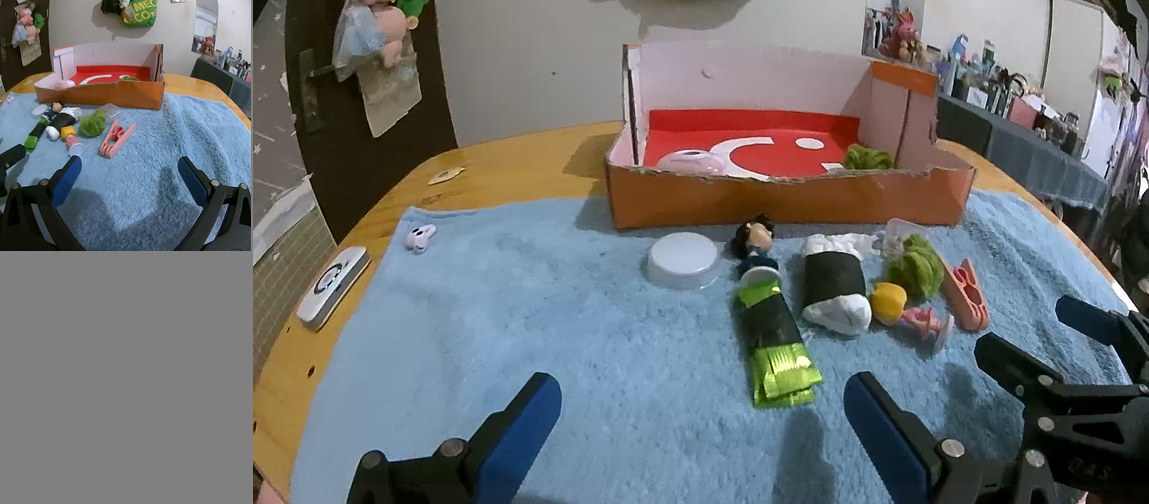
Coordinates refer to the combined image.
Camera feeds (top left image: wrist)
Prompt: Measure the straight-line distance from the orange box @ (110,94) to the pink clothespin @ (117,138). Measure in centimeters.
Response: 8.0 centimeters

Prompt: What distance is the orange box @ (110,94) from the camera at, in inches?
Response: 7.5 inches

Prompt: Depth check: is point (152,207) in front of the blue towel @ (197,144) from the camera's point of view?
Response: yes

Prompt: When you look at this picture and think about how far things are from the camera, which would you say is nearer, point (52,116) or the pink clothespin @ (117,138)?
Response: the pink clothespin @ (117,138)

